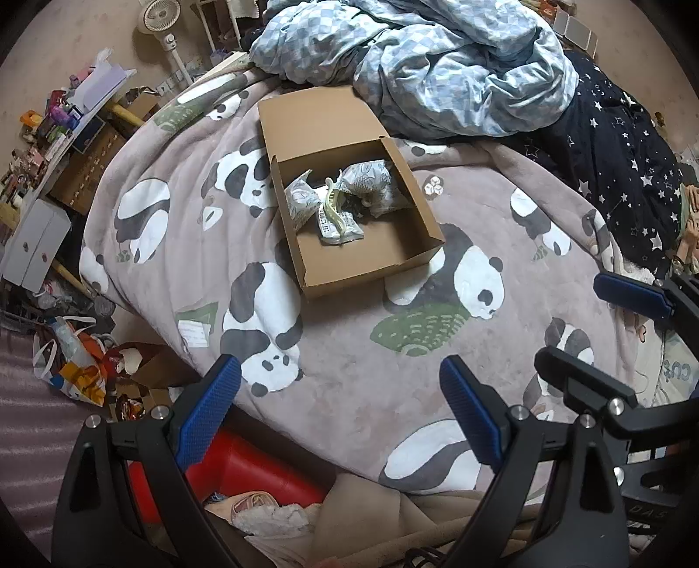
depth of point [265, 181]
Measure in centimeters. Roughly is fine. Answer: Looks like 52cm.
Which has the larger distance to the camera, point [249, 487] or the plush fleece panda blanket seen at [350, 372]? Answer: Point [249, 487] lies farther out.
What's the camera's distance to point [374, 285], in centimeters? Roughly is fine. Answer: Looks like 48cm.
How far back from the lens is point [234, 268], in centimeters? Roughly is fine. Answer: Approximately 49cm.
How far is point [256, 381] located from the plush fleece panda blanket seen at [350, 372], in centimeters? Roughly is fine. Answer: About 17cm.
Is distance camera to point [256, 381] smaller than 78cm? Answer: yep
